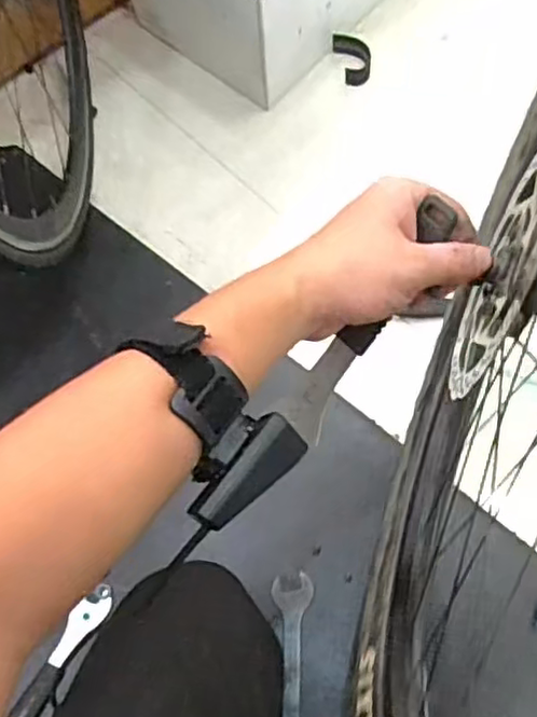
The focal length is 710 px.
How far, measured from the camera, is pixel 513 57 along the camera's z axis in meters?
1.209

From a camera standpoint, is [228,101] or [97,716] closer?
[97,716]

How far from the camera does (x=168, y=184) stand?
111.2 centimetres

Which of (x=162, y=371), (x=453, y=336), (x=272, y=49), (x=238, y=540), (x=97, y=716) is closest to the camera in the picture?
(x=162, y=371)

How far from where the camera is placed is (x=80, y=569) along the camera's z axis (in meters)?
0.298

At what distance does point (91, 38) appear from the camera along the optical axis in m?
1.243

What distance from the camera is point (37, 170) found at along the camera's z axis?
996 millimetres

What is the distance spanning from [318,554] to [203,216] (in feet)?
1.741

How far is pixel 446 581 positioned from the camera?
0.775 meters

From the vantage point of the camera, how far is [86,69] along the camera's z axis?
1164 millimetres

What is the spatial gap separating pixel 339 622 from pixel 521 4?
0.998m

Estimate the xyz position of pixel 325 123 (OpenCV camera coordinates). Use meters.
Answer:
(0.089, -0.330, 1.117)

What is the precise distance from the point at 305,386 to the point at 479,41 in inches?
37.97

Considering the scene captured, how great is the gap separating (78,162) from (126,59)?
8.45 inches

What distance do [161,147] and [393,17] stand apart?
424 mm

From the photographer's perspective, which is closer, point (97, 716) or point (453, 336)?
point (97, 716)

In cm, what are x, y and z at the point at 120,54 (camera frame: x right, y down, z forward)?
(-22.3, -45.2, 122.1)

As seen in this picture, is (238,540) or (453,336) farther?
(238,540)

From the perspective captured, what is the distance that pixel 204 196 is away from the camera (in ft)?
3.629

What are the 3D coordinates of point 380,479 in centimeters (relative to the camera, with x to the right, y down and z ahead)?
(14.1, 15.5, 86.3)

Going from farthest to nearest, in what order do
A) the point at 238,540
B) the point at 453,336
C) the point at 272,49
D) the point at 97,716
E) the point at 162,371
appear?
1. the point at 272,49
2. the point at 238,540
3. the point at 453,336
4. the point at 97,716
5. the point at 162,371

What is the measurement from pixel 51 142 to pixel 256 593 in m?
0.686

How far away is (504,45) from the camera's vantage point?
121.1 centimetres
